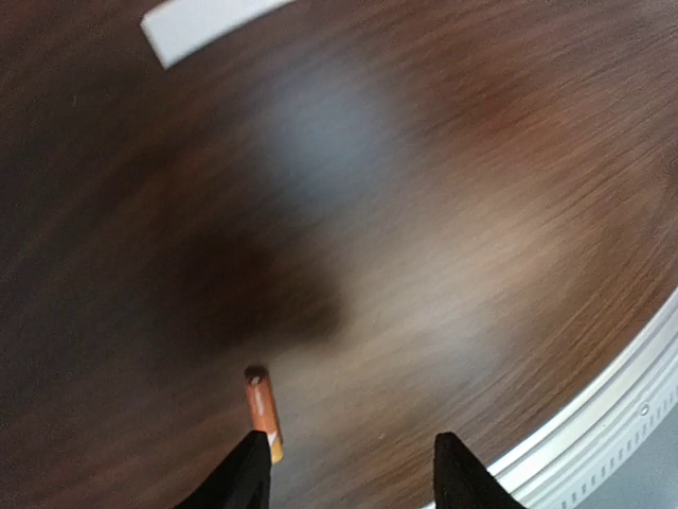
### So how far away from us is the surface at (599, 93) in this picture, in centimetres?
Approximately 16.0 centimetres

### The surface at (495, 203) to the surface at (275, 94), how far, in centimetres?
Approximately 10.9 centimetres

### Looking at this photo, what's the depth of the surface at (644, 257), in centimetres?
Approximately 18.6 centimetres

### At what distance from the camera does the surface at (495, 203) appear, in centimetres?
Approximately 15.7 centimetres

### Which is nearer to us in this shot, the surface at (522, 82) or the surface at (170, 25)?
The surface at (170, 25)

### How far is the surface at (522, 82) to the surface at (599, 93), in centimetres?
Approximately 6.3 centimetres

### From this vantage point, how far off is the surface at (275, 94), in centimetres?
Approximately 13.1 centimetres

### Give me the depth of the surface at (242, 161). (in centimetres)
Approximately 13.3 centimetres

